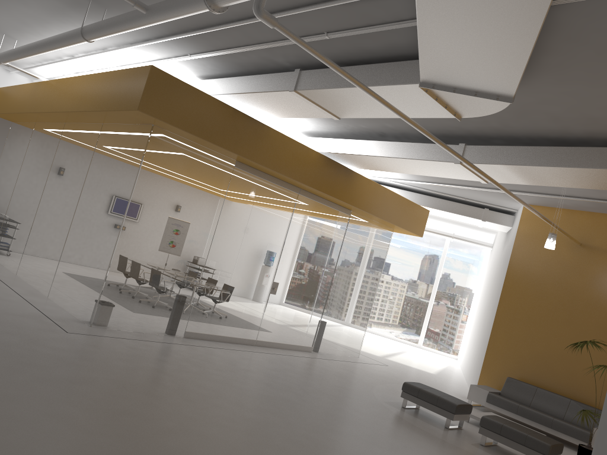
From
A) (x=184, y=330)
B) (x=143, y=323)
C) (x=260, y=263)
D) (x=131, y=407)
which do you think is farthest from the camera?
(x=260, y=263)

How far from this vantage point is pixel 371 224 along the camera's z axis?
12444 millimetres

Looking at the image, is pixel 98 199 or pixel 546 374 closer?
pixel 98 199

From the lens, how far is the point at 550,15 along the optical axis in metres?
4.59

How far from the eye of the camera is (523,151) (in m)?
7.56

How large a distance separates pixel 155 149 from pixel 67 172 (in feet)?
9.38

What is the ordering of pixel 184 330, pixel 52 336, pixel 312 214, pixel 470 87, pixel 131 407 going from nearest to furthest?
1. pixel 131 407
2. pixel 470 87
3. pixel 52 336
4. pixel 184 330
5. pixel 312 214

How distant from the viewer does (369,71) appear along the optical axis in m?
6.43

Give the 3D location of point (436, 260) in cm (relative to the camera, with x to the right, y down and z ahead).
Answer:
(506, 125, 1999)

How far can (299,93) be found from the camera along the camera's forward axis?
7.37 m

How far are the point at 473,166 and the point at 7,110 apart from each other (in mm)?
10611

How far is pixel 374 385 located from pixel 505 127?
526cm

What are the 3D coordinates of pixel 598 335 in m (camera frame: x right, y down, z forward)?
(5.75, 2.11, 10.23)

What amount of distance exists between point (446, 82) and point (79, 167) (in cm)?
713

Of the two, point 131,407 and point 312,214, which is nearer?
point 131,407

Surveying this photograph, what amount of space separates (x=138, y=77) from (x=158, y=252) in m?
2.78

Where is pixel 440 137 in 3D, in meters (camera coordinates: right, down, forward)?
(2.29, -1.52, 8.82)

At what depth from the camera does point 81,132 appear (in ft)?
33.4

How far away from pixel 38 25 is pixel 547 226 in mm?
10687

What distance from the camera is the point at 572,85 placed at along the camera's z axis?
5.73 meters

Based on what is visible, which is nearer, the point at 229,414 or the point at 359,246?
the point at 229,414

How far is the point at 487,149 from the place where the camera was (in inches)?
313

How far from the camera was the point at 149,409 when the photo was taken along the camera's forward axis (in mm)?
5253
